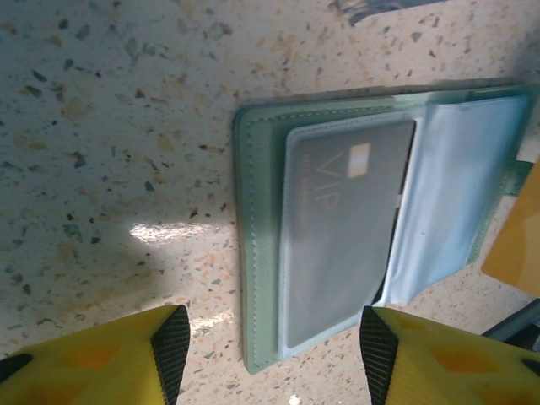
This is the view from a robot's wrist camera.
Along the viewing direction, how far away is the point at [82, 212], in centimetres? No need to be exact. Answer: 8 centimetres
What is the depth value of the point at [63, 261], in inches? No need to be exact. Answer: 3 inches
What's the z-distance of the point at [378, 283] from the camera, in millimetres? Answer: 149 millimetres
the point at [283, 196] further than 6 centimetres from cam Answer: yes
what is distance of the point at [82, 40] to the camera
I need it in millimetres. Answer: 65 millimetres
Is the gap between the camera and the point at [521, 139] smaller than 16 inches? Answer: yes
